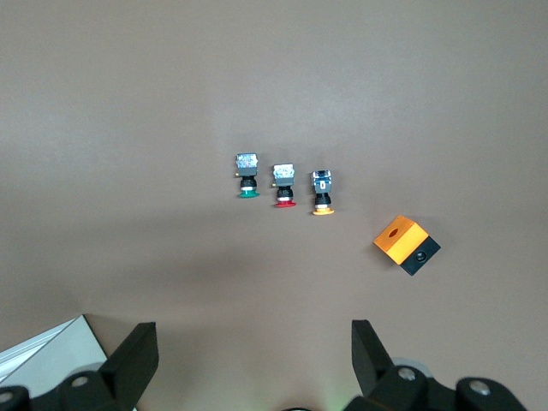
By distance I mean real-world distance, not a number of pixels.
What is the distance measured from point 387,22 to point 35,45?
0.61 metres

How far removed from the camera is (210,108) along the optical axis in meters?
0.59

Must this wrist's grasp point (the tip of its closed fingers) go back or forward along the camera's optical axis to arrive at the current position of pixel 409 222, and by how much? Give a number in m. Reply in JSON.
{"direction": "forward", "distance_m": 0.405}

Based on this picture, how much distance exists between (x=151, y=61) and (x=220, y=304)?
46.5 cm

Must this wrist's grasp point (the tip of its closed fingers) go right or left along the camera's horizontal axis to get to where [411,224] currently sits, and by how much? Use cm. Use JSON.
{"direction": "right", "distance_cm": 23.8}

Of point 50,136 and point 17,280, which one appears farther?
point 17,280

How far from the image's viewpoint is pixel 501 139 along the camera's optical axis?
0.60 meters

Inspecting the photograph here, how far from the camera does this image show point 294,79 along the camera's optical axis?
1.907ft

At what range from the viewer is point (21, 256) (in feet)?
2.06

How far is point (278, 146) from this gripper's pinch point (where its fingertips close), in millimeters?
468

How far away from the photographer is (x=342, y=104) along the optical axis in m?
0.59

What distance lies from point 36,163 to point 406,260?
68.1cm

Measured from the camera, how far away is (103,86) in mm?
579

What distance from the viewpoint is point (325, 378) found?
68.2 cm

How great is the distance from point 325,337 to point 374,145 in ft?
1.27

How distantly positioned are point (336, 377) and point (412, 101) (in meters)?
0.56

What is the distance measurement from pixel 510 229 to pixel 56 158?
2.833ft

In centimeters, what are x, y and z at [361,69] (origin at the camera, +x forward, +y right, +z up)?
(58.0, 15.1, 24.1)

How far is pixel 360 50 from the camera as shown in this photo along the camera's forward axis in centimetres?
57.5

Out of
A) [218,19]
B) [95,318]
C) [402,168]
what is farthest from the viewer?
[95,318]

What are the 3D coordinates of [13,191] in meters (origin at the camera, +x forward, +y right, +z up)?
(0.607, -0.486, 0.029)

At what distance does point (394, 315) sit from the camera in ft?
2.16

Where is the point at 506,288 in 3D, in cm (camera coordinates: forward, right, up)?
(65.2, 45.8, -16.3)

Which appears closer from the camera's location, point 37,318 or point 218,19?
point 218,19

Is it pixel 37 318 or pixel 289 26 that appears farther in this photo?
pixel 37 318

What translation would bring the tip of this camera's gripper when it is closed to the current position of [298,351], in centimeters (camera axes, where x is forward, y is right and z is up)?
(50.7, 5.6, -23.4)

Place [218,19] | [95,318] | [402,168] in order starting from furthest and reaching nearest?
[95,318]
[402,168]
[218,19]
